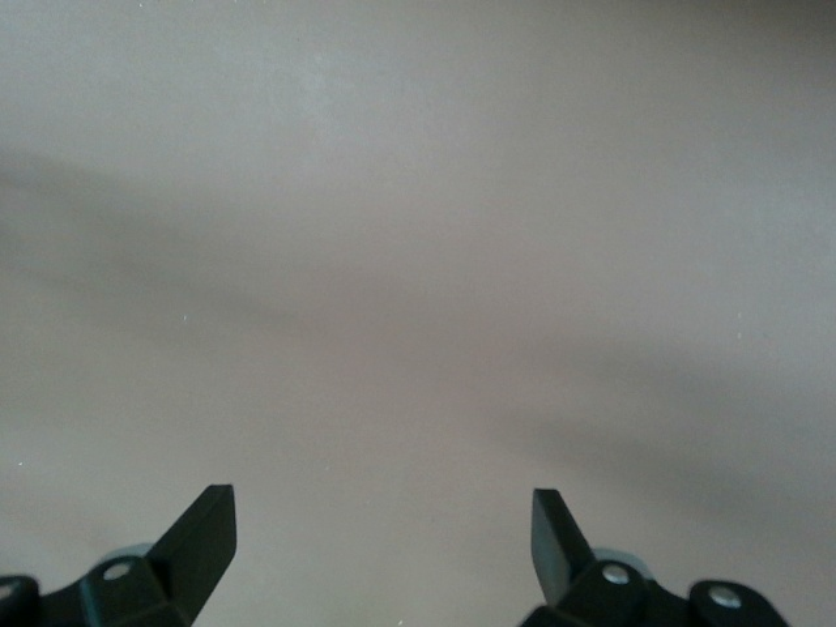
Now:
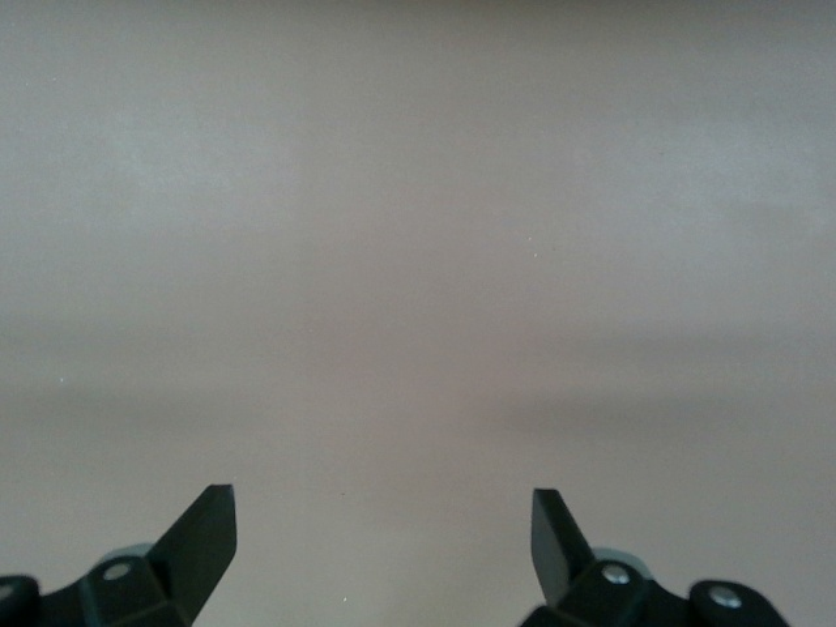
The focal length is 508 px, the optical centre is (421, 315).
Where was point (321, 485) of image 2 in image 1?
[413, 506]
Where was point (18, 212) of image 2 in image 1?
[189, 135]
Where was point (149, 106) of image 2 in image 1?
[354, 53]
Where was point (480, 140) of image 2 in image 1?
[722, 186]
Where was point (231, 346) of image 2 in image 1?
[364, 336]
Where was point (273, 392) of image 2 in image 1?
[393, 396]
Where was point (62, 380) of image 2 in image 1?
[184, 318]
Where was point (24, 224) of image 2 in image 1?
[191, 148]
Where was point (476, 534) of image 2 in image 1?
hidden
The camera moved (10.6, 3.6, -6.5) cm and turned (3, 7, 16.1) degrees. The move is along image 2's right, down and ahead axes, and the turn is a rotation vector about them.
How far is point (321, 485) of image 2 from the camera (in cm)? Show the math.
Same point in image 1: (413, 506)
Lens distortion: small
With the camera's turn undone = (413, 506) rotated by (-3, -7, -16.1) degrees = (409, 541)
Parallax in x = 409 - 321 = 88 px
Pixels from centre = 409 - 421 = -12 px
Depth = (focal length · move right - pixels from centre · move ahead) / parallax = (508 · 10.6 - (-12) · (-6.5)) / 88 = (5384.8 - 78) / 88 = 5306.8 / 88 = 60.3 cm
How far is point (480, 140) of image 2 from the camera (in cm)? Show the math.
Same point in image 1: (722, 186)
Lens distortion: small
With the camera's turn undone = (722, 186) rotated by (-3, -7, -16.1) degrees = (601, 156)
Parallax in x = 601 - 480 = 121 px
Pixels from centre = 601 - 421 = 180 px
Depth = (focal length · move right - pixels from centre · move ahead) / parallax = (508 · 10.6 - 180 · (-6.5)) / 121 = (5384.8 - (-1170)) / 121 = 6554.8 / 121 = 54.2 cm
